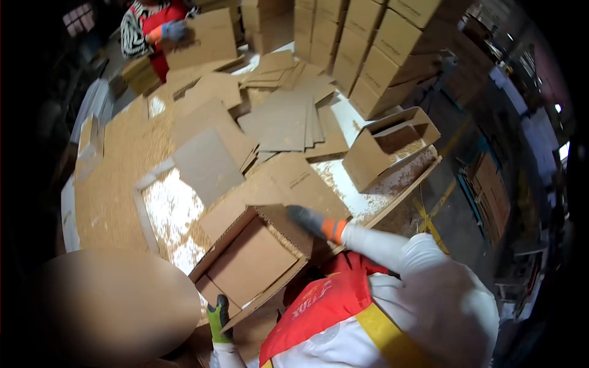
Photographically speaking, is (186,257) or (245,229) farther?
(186,257)

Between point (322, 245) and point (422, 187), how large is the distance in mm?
1663

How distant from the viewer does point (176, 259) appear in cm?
56.5

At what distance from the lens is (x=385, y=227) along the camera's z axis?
1.48 metres

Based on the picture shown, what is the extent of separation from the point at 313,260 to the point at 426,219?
157.6 cm

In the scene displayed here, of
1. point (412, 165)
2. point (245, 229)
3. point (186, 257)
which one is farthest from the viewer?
point (412, 165)

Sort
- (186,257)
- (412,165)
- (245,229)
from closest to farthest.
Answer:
(245,229)
(186,257)
(412,165)

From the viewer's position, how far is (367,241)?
38.6 centimetres

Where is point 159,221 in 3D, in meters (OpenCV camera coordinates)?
(-0.556, 0.175, 0.606)

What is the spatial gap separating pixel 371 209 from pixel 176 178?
0.79 meters

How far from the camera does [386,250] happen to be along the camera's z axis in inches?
14.19

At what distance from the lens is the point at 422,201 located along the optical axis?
1624 millimetres

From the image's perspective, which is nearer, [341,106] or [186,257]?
[186,257]

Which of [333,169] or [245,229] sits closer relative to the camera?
[245,229]

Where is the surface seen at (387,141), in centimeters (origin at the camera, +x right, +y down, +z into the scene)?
(31.9, -12.6, 58.9)

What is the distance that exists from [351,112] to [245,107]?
48.6 cm

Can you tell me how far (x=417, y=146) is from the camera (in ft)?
1.90

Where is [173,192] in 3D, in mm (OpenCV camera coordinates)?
(-495, 58, 649)

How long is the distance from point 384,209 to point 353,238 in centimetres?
32.3

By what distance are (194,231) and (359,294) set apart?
1.955ft

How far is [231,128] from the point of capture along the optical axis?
65.3 centimetres

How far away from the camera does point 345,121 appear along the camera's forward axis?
2.565ft

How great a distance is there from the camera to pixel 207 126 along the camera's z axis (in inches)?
24.33
